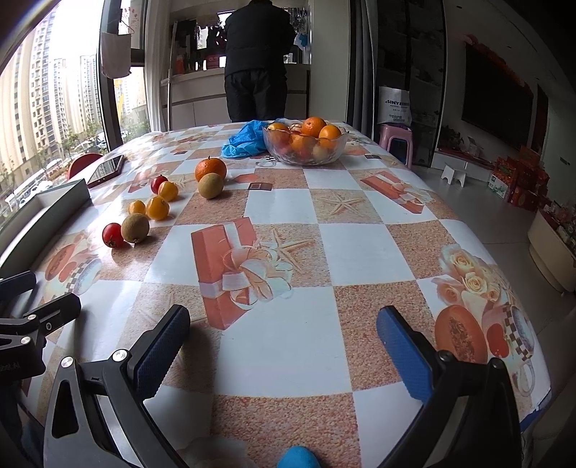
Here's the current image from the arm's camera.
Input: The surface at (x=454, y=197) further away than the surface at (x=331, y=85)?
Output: yes
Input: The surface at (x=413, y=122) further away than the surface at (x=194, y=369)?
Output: yes
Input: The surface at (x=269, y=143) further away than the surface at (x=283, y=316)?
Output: yes
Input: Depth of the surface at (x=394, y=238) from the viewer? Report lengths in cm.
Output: 17
